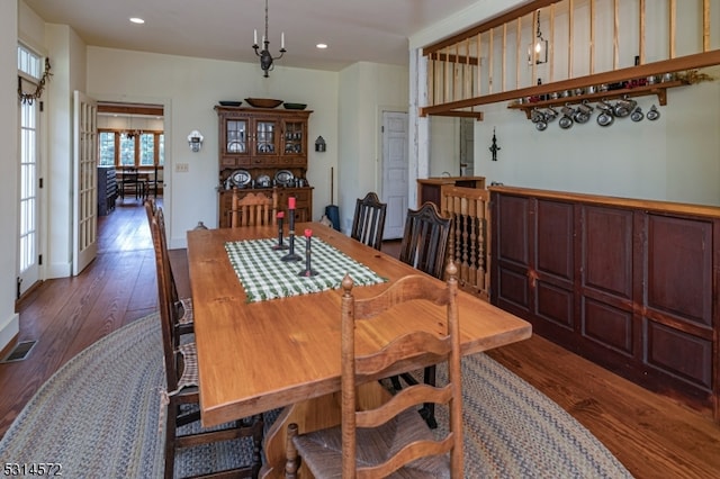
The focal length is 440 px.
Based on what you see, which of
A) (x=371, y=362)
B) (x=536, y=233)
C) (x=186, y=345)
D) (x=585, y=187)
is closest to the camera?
(x=371, y=362)

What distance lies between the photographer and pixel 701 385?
2268 mm

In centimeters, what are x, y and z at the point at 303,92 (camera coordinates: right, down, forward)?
(-92, -237, 709)

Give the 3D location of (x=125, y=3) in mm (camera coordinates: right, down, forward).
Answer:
(-2290, -2301, 4289)

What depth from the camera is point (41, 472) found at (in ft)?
5.95

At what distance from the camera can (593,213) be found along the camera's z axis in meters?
2.83

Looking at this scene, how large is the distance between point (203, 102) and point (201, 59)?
2.04ft

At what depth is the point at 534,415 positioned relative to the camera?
2248mm

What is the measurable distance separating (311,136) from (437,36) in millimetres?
3004

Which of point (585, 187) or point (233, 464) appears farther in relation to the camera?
point (585, 187)

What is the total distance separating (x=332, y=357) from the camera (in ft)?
4.12

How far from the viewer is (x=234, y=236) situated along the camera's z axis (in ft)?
10.3

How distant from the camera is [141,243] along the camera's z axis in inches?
274

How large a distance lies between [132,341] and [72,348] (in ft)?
1.22

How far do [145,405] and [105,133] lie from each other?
47.5 ft

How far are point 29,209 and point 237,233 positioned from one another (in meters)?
2.73

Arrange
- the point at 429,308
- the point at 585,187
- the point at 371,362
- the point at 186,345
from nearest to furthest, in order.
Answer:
the point at 371,362 → the point at 429,308 → the point at 186,345 → the point at 585,187

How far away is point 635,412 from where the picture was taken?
230 cm

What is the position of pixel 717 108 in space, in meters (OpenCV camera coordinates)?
(2.89, -1.06, 3.56)

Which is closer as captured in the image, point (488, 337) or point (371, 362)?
point (371, 362)

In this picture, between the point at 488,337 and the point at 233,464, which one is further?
the point at 233,464

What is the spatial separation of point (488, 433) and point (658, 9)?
158 inches

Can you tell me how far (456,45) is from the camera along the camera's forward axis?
15.8 feet
